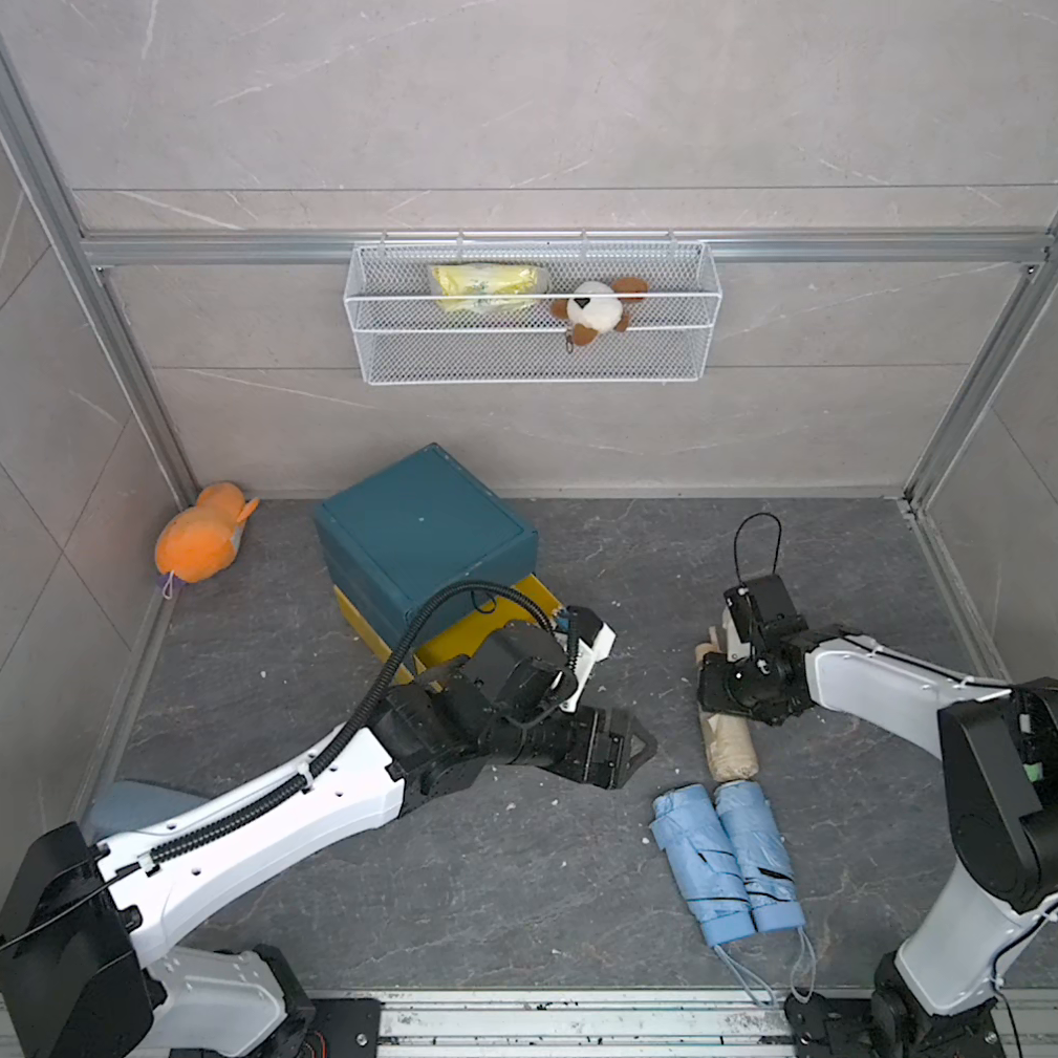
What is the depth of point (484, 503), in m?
0.916
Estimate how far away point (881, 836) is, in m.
0.884
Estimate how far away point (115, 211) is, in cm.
91.7
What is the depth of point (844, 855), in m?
0.872
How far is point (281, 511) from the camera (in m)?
1.214
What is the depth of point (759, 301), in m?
1.013
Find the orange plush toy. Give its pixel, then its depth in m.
(196, 545), 1.076 m
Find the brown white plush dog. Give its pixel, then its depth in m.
(590, 309), 0.870 m
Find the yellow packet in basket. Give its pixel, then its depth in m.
(482, 290), 0.853 m
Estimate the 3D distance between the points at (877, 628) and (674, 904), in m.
0.499
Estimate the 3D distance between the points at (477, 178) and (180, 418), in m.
0.586
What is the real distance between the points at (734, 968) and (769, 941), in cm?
5.1
